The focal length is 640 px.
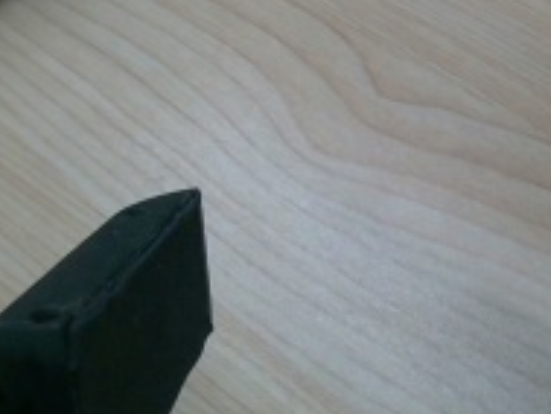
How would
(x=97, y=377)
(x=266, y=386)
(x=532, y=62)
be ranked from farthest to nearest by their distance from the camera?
(x=532, y=62), (x=266, y=386), (x=97, y=377)

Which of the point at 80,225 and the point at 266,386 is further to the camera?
the point at 80,225

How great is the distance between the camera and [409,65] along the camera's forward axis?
0.182m

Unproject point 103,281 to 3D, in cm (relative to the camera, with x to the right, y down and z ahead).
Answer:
(-1.8, 0.8, 7.5)

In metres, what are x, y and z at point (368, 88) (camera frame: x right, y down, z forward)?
(0.027, -0.034, 0.181)

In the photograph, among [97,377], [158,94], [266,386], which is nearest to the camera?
[97,377]

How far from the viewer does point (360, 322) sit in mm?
150

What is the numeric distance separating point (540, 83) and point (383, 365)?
0.091 metres

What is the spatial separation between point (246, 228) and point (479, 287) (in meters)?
0.061

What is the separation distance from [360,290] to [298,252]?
0.74 inches

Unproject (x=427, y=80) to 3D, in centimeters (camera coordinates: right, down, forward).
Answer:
(4.4, -3.7, 17.8)

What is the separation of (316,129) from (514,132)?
2.16 inches

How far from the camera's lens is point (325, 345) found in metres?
0.150

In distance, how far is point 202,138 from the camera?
0.608 feet

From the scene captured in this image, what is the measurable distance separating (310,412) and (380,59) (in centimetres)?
10.1

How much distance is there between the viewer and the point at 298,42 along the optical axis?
0.640ft

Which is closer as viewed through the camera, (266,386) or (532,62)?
(266,386)

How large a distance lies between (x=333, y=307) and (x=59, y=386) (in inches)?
3.64

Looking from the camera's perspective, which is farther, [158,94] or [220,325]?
[158,94]

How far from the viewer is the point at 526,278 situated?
14.5 cm

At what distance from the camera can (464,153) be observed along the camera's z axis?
164 millimetres

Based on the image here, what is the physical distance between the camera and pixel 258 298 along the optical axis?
0.159 m

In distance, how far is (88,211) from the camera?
18.2 centimetres
